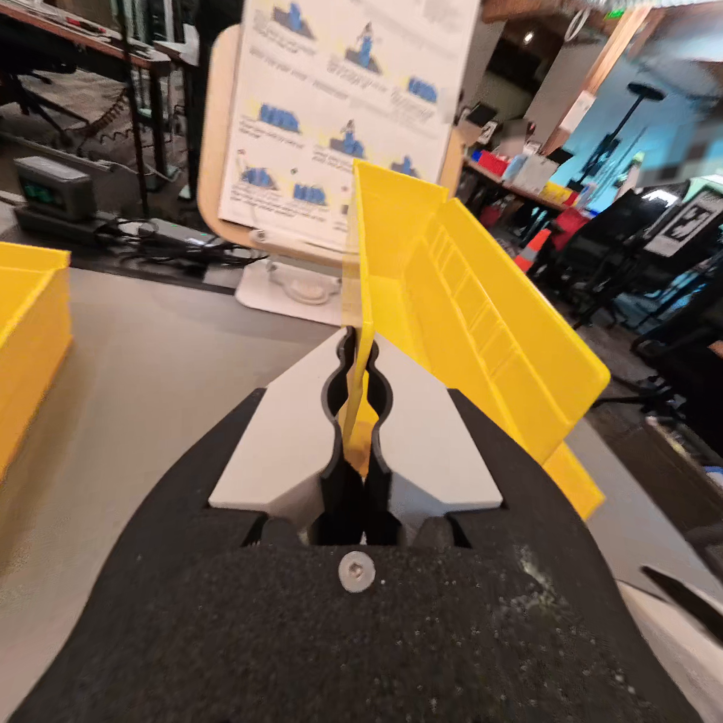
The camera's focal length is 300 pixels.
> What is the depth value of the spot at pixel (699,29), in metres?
About 3.355 metres
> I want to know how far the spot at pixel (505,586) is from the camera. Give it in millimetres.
About 48 millimetres
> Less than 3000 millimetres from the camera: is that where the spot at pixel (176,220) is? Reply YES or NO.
YES
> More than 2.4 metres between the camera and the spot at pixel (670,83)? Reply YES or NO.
YES
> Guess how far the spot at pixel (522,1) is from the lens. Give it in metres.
About 4.714 metres
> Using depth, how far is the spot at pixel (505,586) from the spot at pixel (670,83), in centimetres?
About 693.4 centimetres
